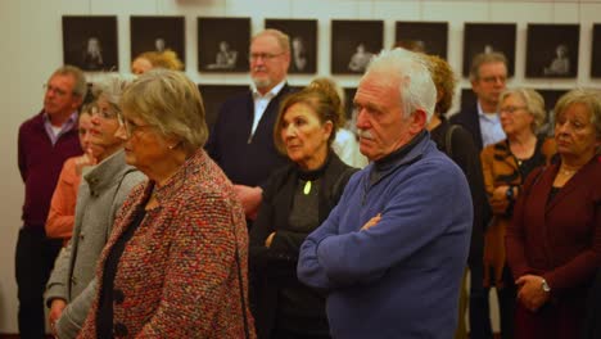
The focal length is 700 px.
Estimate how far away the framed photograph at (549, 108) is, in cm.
559.4
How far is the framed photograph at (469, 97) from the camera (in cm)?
560.9
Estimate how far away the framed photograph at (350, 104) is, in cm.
555.5
